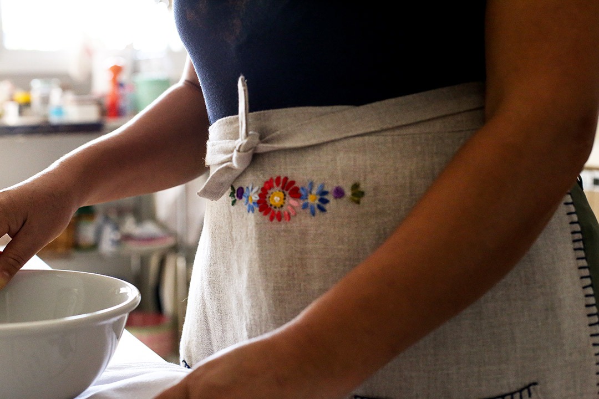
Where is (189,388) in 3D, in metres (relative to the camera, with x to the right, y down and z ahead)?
(-0.07, 0.12, 0.40)

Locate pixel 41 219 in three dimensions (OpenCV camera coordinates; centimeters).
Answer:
(-25, 2, 64)

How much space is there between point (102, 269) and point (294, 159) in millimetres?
2392

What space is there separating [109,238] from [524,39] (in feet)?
7.23

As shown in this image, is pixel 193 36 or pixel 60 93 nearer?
pixel 193 36

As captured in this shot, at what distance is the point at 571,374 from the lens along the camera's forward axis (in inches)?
21.6

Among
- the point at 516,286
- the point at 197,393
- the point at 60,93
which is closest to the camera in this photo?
the point at 197,393

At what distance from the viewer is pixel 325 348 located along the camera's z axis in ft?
1.28

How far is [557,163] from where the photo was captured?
423mm

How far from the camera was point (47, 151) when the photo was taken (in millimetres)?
2572

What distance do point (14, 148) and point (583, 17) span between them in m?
2.46

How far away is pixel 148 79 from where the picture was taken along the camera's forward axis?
239 cm

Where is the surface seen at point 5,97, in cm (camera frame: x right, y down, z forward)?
(-105, -36, 234)

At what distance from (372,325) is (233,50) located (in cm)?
29

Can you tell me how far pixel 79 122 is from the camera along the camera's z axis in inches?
90.7

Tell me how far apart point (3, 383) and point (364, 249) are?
281mm

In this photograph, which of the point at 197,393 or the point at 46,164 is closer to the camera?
the point at 197,393

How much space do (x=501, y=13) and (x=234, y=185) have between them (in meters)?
0.27

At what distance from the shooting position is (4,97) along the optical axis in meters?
2.34

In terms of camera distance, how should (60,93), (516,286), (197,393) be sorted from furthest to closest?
(60,93)
(516,286)
(197,393)

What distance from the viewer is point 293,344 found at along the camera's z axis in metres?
0.39

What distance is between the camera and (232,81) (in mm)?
592

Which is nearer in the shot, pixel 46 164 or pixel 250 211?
pixel 250 211
